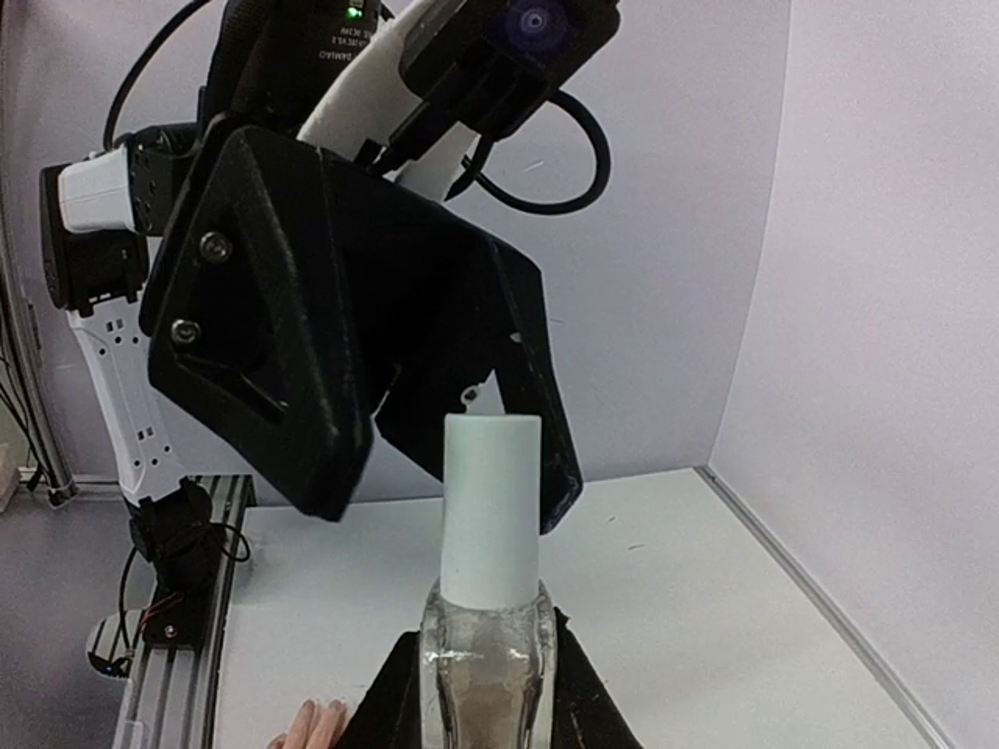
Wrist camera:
Please give distance of the small bottle at column 487, row 638 from the white cap at column 490, row 451.
(1) 0.3 inches (2) 0.5 inches (3) 2.4 inches (4) 1.1 inches
Answer: 4
The white cap at column 490, row 451: how wide?
Answer: 0.6 inches
